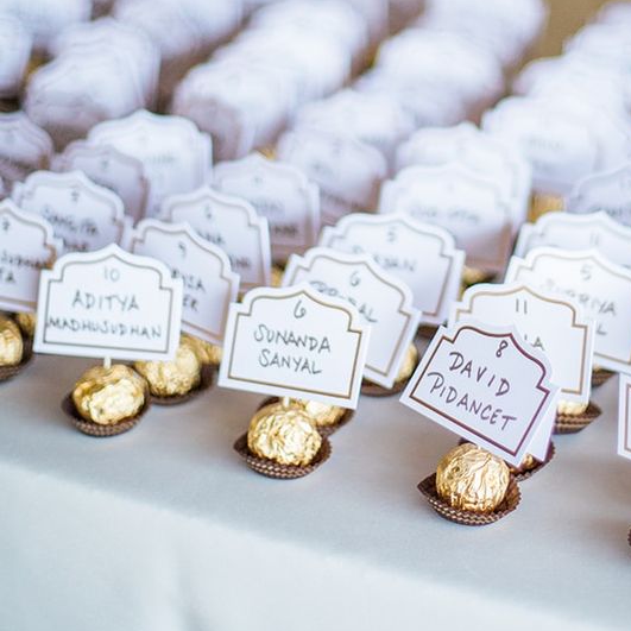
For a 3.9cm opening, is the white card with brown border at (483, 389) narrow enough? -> no
